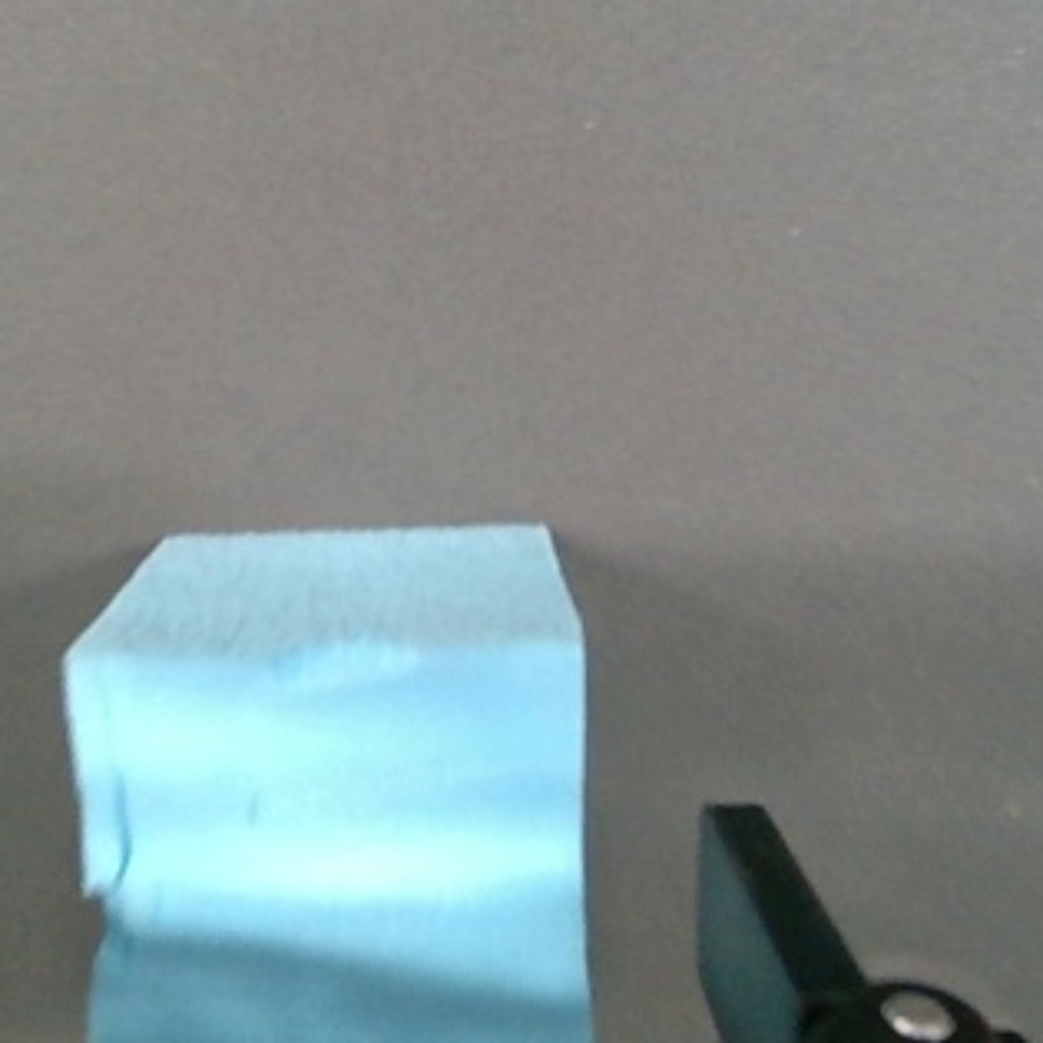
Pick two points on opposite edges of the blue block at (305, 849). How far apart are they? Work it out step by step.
Physical size: about 5.2 cm
Opposite edges: (83, 854), (580, 845)
Size in the image = sqrt((580 - 83)^2 + (854 - 845)^2) = 497 px
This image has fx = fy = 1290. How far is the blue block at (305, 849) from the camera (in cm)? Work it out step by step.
Distance = focal length * physical size / size in the image = 1290 * 5.2 / 497 = 13.5 cm
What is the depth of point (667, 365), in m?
0.189
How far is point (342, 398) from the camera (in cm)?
19.0
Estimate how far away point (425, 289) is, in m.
0.188
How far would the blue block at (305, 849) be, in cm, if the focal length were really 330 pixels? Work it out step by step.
Distance = focal length * physical size / size in the image = 330 * 5.2 / 497 = 3.5 cm
